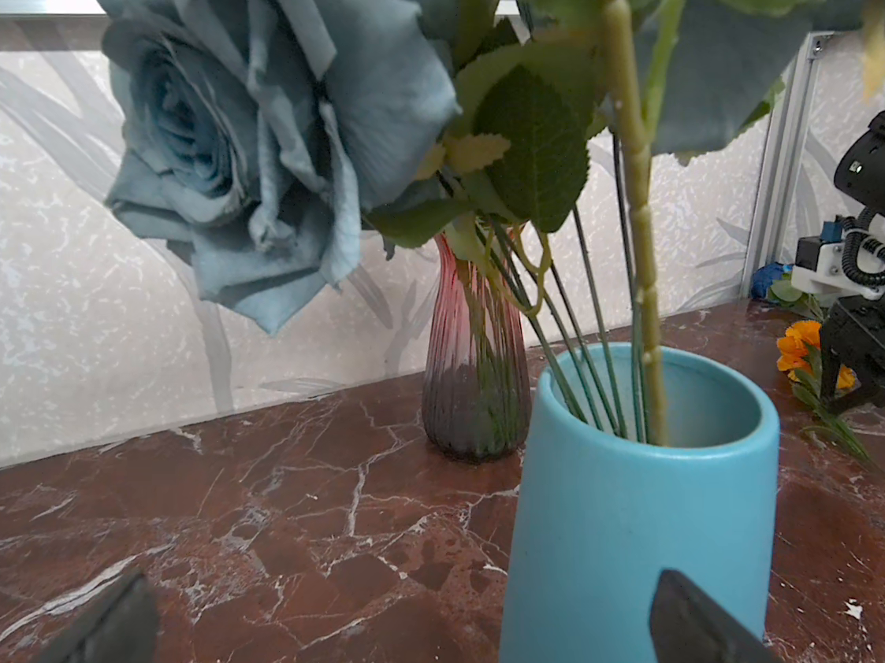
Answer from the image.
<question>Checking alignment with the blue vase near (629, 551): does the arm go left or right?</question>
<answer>right</answer>
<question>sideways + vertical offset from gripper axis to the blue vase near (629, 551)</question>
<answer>right by 63 millimeters, down by 36 millimeters</answer>
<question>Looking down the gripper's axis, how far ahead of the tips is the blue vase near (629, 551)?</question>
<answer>approx. 39 millimeters</answer>
